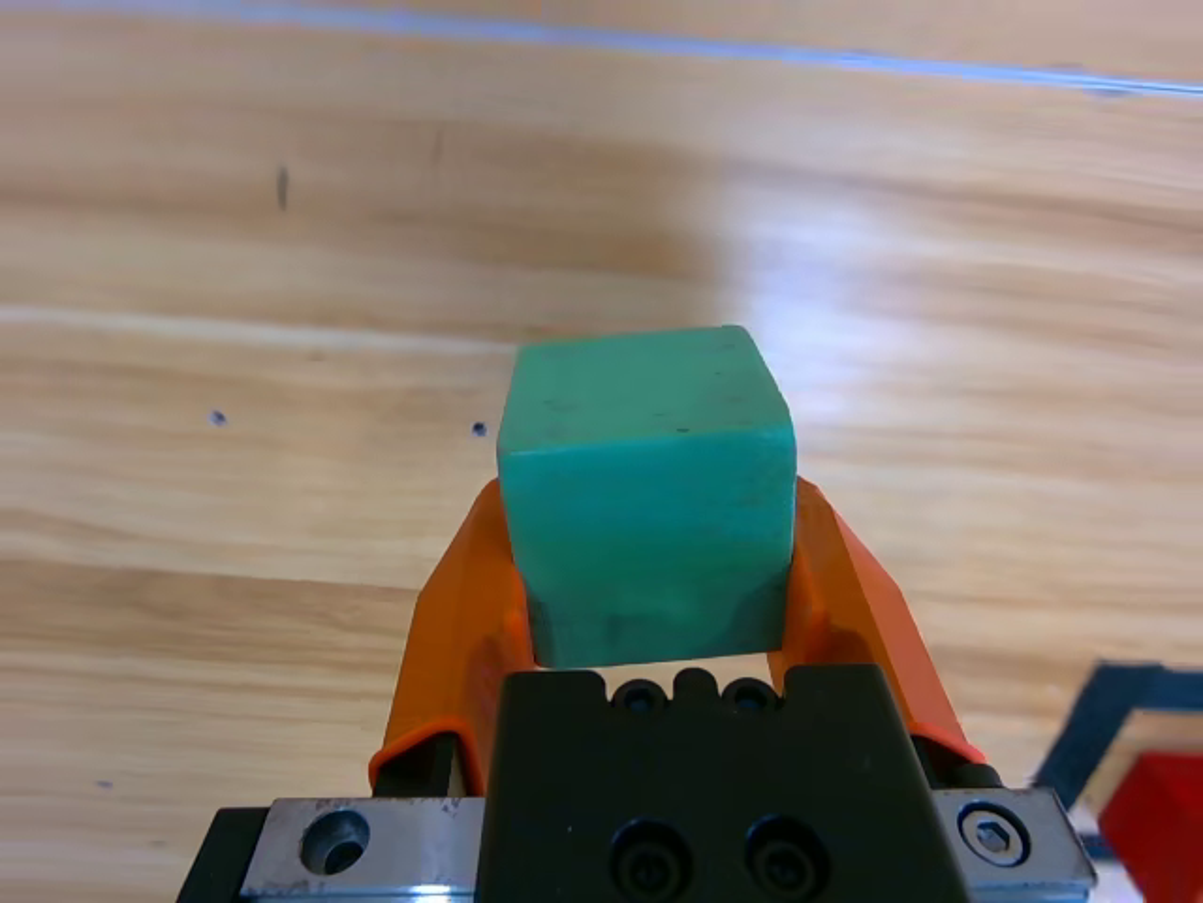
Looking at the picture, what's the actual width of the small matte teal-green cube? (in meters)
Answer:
0.043m
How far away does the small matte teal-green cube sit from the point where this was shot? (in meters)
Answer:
0.107m
